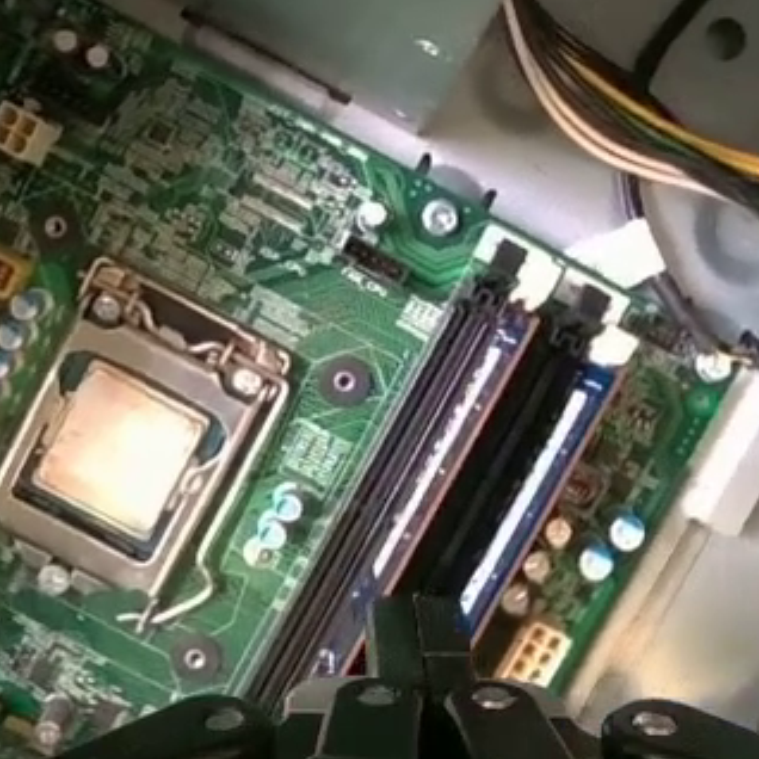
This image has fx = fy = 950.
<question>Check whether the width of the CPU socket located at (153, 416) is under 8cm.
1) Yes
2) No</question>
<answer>1) Yes</answer>
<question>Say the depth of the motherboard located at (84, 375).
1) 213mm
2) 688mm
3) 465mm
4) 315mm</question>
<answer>1) 213mm</answer>
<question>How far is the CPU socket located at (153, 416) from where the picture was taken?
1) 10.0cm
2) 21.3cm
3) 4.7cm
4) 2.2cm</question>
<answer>2) 21.3cm</answer>
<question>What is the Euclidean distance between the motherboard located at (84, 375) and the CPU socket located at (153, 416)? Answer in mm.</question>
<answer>18mm</answer>
